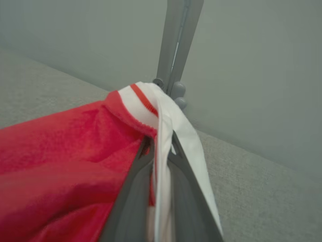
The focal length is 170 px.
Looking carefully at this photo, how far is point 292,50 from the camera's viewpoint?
0.310m

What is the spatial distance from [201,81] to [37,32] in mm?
551

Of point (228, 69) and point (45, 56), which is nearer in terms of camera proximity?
point (228, 69)

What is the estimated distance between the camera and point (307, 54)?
30.3 centimetres

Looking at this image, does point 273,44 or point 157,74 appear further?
point 157,74

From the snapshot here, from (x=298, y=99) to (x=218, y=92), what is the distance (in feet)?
0.534

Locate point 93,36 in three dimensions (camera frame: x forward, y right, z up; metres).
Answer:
(0.454, -0.191, 0.239)

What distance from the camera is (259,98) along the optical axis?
385 millimetres

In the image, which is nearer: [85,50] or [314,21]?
[314,21]

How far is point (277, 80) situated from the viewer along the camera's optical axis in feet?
1.156

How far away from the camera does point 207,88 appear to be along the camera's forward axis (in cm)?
42.5

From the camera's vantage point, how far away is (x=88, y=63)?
523mm

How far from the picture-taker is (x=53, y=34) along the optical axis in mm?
498

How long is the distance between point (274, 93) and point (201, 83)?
160 mm

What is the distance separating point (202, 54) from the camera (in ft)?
1.255

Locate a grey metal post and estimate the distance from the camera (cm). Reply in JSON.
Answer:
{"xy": [176, 40], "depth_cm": 38.6}

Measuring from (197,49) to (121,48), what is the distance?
206 millimetres

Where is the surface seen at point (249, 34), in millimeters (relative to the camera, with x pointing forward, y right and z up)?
(322, 172, 168)
